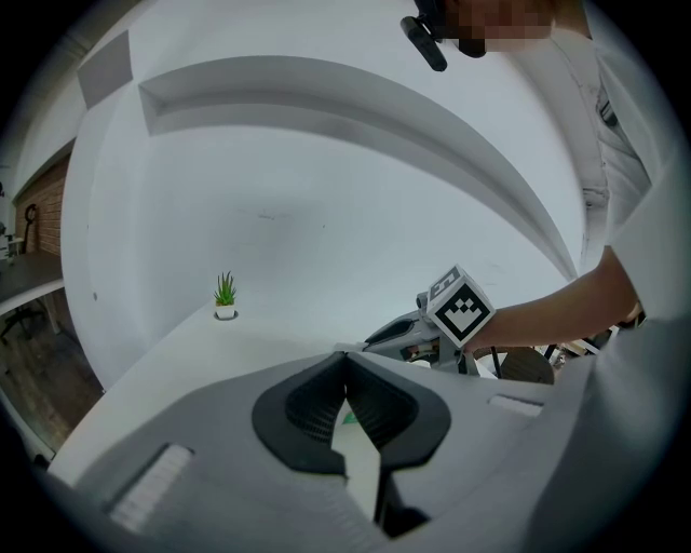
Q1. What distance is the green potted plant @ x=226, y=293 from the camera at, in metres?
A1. Approximately 0.374 meters

